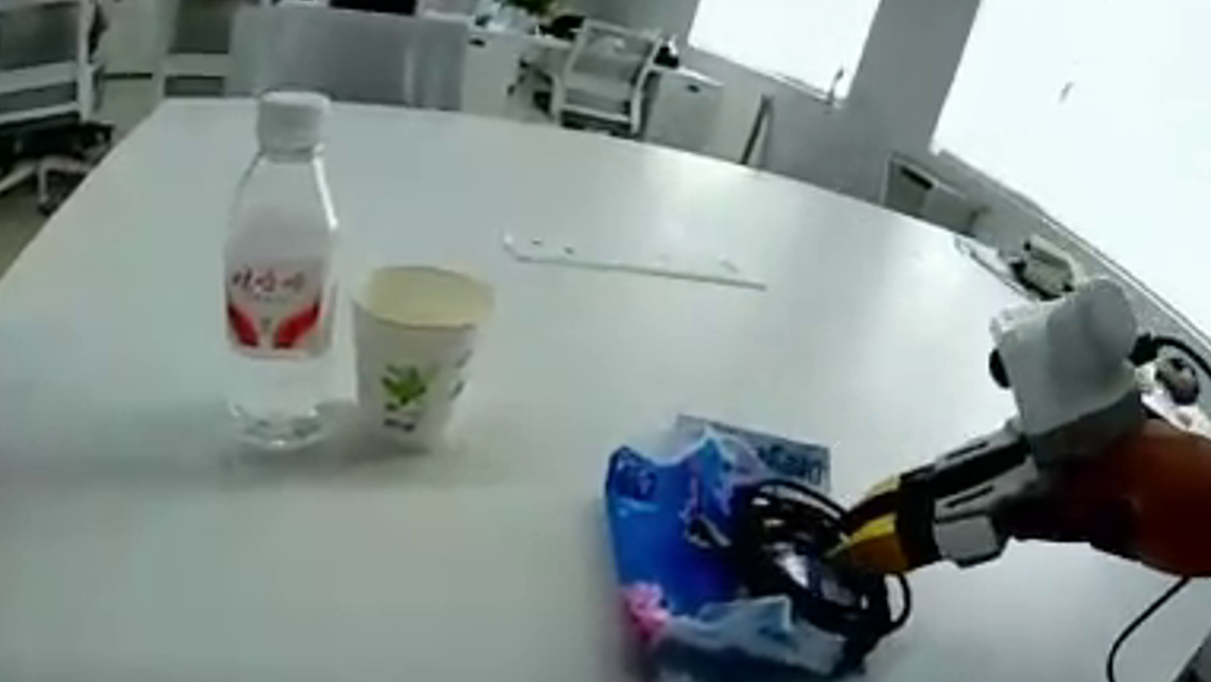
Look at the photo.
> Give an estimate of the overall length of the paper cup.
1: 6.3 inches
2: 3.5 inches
2: 3.5 inches
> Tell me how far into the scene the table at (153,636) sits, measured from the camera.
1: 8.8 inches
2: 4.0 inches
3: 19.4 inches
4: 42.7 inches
1: 8.8 inches
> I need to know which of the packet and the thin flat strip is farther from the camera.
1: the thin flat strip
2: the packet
1: the thin flat strip
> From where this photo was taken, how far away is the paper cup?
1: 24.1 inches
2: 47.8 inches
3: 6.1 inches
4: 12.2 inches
4: 12.2 inches
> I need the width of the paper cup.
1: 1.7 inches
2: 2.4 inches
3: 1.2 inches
2: 2.4 inches
